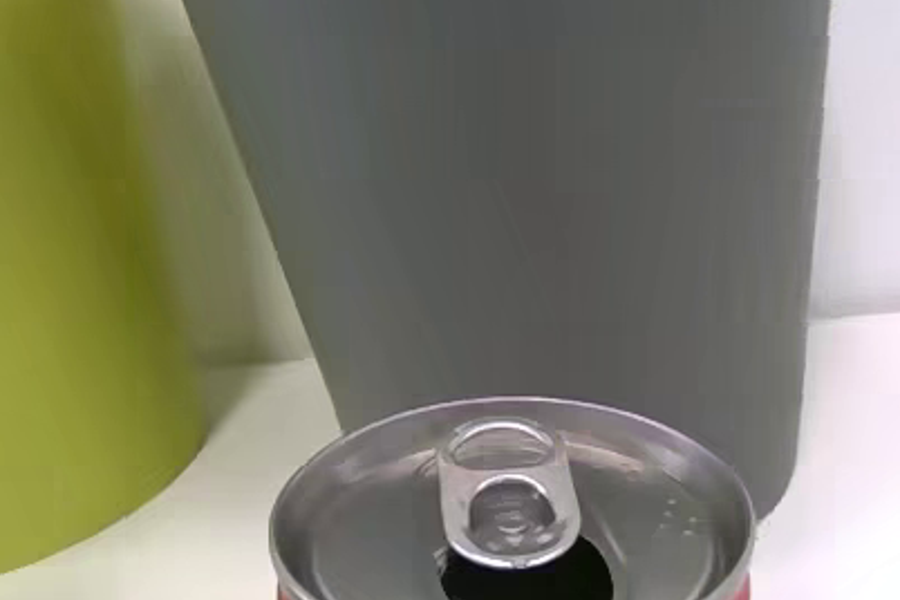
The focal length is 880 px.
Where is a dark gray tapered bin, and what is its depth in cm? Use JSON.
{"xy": [531, 5], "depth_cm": 18.8}
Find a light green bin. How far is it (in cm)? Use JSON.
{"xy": [88, 383], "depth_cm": 32.1}
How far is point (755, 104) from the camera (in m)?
0.218
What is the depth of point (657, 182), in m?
0.213
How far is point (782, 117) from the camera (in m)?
0.227
